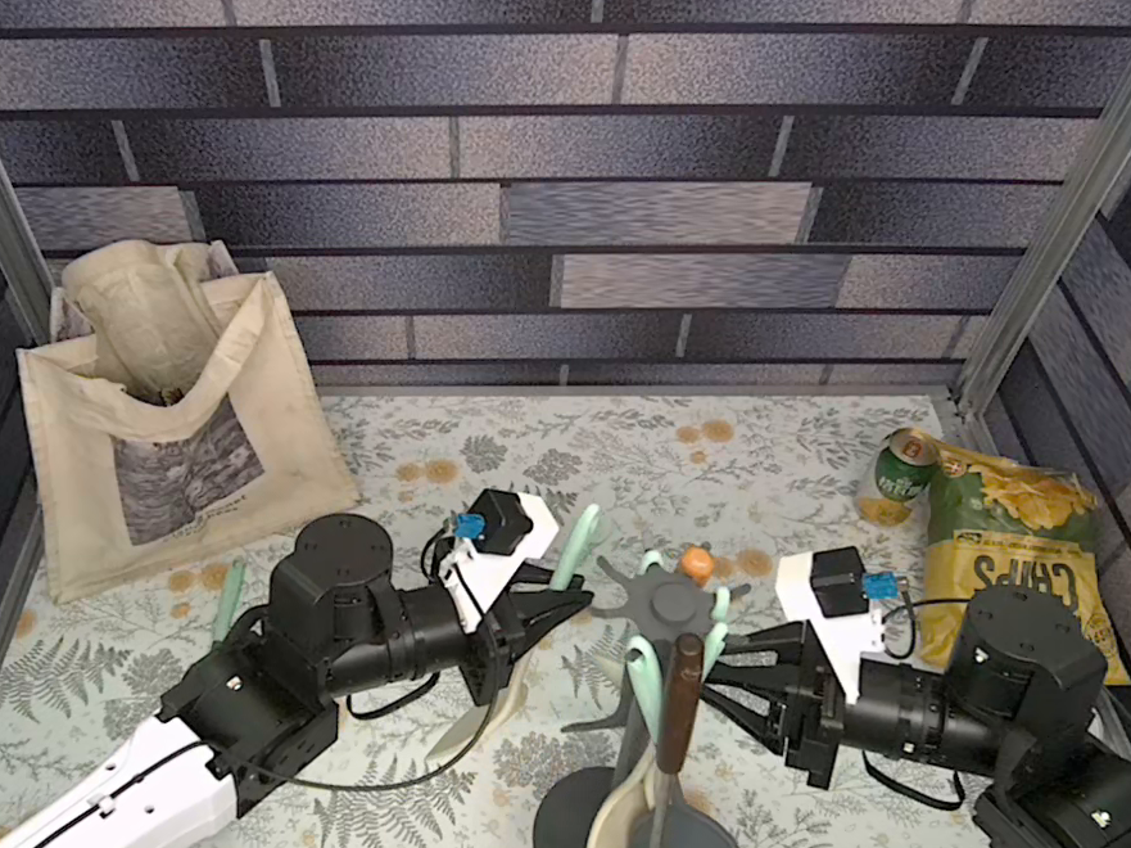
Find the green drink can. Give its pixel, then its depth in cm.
(909, 456), 102.2 cm
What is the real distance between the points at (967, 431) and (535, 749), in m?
0.761
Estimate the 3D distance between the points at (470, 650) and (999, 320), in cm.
91.9
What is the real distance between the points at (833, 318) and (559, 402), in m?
0.368
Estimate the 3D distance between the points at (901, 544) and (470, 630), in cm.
69.5
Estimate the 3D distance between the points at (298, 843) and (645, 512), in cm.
53.6
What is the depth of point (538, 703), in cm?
95.8
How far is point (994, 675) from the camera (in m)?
0.507
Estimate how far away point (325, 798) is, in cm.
89.1
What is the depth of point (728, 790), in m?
0.899
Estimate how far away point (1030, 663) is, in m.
0.490
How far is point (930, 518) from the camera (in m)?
1.048
